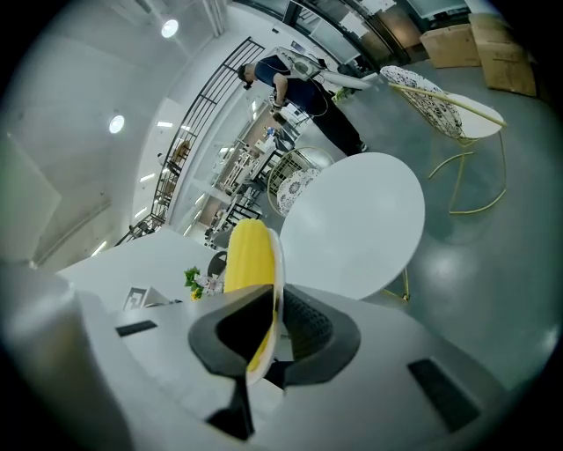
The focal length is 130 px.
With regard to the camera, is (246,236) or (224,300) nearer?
(224,300)

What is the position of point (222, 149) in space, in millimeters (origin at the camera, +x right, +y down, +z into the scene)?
(-2091, -2643, 4196)

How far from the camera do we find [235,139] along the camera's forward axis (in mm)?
4219

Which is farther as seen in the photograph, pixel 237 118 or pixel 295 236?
pixel 237 118

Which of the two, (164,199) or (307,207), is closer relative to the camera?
(307,207)

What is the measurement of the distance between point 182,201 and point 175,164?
56.56 inches

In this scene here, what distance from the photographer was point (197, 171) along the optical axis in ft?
13.86

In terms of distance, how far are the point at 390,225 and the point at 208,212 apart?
578.8 centimetres

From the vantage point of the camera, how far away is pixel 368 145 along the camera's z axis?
56.76 inches

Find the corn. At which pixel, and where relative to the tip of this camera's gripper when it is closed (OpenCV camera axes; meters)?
(246, 256), offset (-0.024, -0.022, 0.012)

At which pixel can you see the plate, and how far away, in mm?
(276,263), 118 mm

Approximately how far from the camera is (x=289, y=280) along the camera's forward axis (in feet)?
1.28

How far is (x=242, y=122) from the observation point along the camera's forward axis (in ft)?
13.32

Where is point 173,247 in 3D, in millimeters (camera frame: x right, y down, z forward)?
(-2693, 629, 2806)

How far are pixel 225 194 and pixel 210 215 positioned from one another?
1.17 metres

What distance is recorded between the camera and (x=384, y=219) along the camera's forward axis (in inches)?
9.54

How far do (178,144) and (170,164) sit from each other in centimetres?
80.4

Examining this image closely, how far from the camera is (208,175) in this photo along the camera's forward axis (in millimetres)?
4437

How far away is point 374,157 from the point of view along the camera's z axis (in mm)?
330
